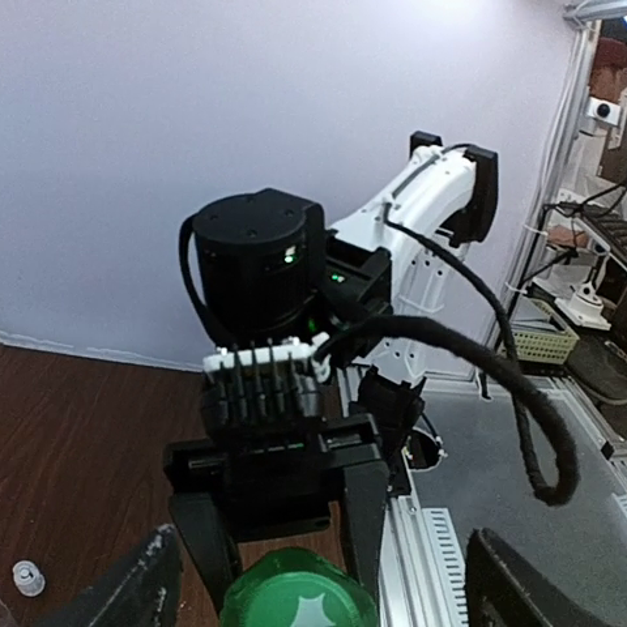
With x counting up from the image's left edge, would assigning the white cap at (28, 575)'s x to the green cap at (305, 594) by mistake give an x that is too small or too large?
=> too small
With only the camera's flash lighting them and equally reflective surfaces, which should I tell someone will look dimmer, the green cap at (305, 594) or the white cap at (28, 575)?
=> the white cap
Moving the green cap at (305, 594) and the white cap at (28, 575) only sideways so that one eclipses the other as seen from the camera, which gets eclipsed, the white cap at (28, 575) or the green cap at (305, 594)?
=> the white cap
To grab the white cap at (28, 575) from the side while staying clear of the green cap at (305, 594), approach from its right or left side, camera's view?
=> left
